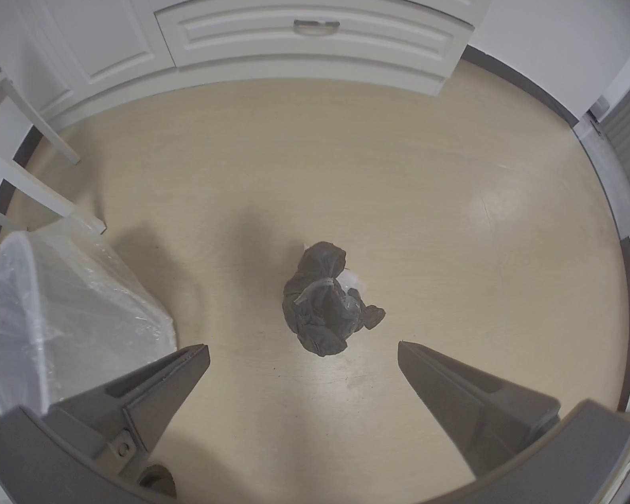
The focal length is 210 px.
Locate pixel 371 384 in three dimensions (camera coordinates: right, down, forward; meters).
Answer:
(0.091, 0.205, 0.287)

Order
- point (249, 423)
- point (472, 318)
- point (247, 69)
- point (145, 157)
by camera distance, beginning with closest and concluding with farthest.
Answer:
point (249, 423)
point (472, 318)
point (145, 157)
point (247, 69)

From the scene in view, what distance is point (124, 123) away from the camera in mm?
414

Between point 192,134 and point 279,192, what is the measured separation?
0.289 m

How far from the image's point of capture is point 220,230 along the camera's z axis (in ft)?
1.112

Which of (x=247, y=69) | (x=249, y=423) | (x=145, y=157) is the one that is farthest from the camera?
(x=247, y=69)

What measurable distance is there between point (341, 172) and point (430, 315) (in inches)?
12.19

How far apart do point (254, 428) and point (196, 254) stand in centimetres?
30.2

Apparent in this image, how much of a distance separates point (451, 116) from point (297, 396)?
0.795 m

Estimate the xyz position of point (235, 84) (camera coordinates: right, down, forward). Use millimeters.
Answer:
(-224, -489, 469)

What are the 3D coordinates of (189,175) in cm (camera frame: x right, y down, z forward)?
(-26.1, -16.0, 36.8)

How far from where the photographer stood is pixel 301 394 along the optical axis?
276mm

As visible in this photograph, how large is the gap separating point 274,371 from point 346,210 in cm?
29.2

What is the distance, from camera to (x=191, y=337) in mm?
285

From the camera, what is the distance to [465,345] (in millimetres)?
312

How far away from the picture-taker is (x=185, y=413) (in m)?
0.247

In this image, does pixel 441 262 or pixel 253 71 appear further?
pixel 253 71

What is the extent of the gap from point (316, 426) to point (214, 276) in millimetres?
290

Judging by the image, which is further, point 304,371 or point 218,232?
point 218,232

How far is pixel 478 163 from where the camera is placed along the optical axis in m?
0.442

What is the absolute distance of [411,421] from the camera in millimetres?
270

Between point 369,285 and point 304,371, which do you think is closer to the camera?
point 304,371

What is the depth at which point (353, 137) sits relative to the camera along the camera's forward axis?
423mm
